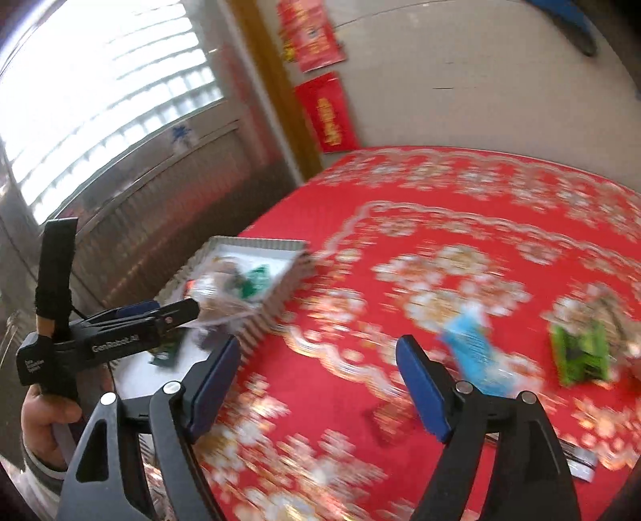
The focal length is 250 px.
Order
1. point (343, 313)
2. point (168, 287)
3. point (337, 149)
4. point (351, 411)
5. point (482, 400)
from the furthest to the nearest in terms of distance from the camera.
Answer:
point (337, 149)
point (168, 287)
point (343, 313)
point (351, 411)
point (482, 400)

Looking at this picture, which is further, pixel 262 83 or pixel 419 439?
pixel 262 83

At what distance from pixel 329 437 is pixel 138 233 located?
59.9cm

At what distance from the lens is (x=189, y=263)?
393mm

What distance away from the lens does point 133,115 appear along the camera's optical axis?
38.3 centimetres

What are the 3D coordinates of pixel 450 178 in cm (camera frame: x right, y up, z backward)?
(24.4, 17.0, -38.4)

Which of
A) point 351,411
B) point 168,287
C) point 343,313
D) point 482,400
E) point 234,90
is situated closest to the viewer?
point 482,400

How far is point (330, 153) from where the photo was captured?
76.0 centimetres

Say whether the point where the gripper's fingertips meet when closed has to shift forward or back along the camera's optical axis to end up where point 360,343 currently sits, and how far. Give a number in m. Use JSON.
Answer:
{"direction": "forward", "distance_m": 0.094}

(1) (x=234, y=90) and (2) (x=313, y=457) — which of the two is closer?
(2) (x=313, y=457)

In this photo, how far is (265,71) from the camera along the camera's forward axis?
560 mm

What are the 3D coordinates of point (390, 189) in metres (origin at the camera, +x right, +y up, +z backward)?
(0.133, 0.148, -0.418)

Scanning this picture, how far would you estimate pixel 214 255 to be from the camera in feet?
1.411

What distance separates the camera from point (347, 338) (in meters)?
0.232

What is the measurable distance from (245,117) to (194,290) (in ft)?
1.971

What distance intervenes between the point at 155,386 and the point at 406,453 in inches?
12.19

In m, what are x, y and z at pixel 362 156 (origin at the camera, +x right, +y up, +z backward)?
(0.118, 0.301, -0.596)

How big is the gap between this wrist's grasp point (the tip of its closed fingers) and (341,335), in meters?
0.114

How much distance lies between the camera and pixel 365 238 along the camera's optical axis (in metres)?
0.337

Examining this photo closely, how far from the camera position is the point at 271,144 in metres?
0.704

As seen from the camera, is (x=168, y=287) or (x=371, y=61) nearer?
(x=168, y=287)

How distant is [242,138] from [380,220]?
521mm

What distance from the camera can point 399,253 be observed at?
0.293 metres

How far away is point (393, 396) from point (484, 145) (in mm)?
587

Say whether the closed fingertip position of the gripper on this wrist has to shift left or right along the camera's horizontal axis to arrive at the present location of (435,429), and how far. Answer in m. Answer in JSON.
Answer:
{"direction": "right", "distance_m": 0.039}

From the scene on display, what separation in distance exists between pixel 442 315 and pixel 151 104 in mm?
735

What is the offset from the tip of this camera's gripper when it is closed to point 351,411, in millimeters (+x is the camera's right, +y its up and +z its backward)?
(27, -79, -49)
